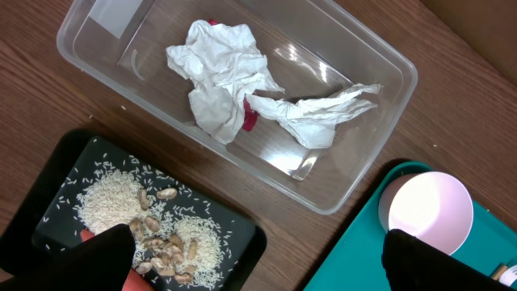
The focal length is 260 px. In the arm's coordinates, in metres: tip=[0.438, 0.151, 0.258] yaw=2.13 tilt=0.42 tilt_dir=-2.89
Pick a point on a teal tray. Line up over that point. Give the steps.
Teal tray: at (350, 271)
Spot straight below the gripper: (233, 163)
Gap right in the image ≈ 0.174 m
Gap up in the image ≈ -0.165 m
Image right, in the arm's axes = (cos(yaw), sin(yaw)) = (cos(2.13), sin(2.13)) = (-0.531, 0.848)
Image up, in the arm's axes = (-sin(yaw), cos(yaw)) = (-0.848, -0.531)
Move = gap right · image right + gap up · image up = 0.174 · (-0.531, 0.848) + (-0.165) · (-0.848, -0.531) = (0.048, 0.235) m
Target = tip + move = (0.438, 0.151) + (0.048, 0.235) = (0.486, 0.386) m
Distance to move = √(0.048² + 0.235²) = 0.240 m
Lined up to begin with (within 0.02 m)? 0.240 ≥ 0.02, so no
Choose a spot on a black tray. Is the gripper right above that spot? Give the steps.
Black tray: at (56, 231)
Spot straight below the gripper: (233, 163)
Gap right in the image ≈ -0.222 m
Gap up in the image ≈ -0.090 m
Image right, in the arm's axes = (cos(yaw), sin(yaw)) = (cos(2.13), sin(2.13)) = (-0.531, 0.848)
Image up, in the arm's axes = (-sin(yaw), cos(yaw)) = (-0.848, -0.531)
Move = gap right · image right + gap up · image up = -0.222 · (-0.531, 0.848) + (-0.090) · (-0.848, -0.531) = (0.194, -0.140) m
Target = tip + move = (0.438, 0.151) + (0.194, -0.140) = (0.632, 0.011) m
Distance to move = √(0.194² + (-0.140)²) = 0.239 m
Lined up (within 0.02 m)? 0.239 ≥ 0.02, so no
